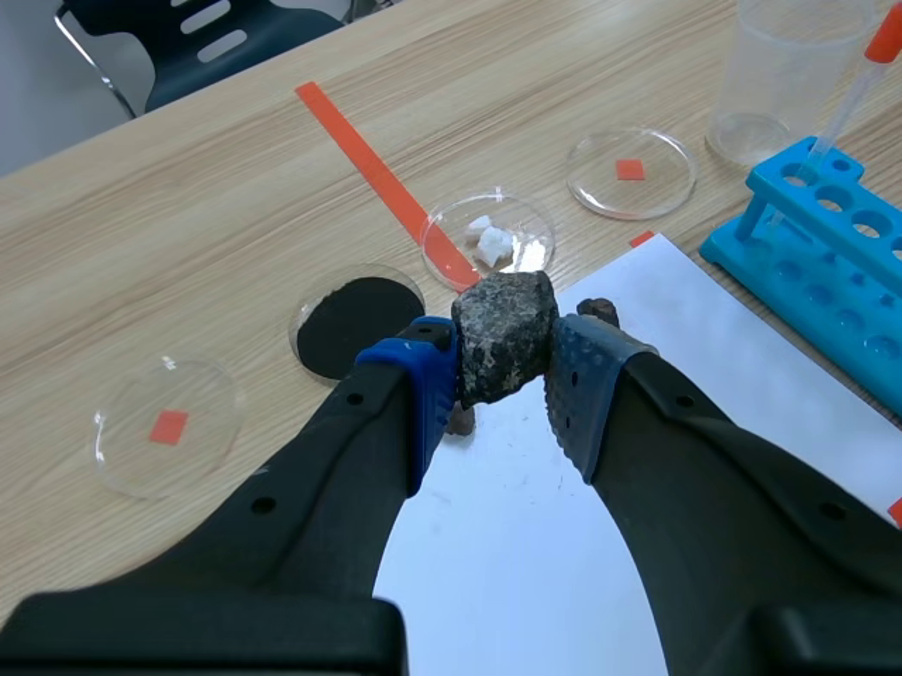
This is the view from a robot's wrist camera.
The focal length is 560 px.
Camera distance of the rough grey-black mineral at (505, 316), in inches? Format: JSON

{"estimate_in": 5.6}

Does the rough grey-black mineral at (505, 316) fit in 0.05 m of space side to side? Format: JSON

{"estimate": true}

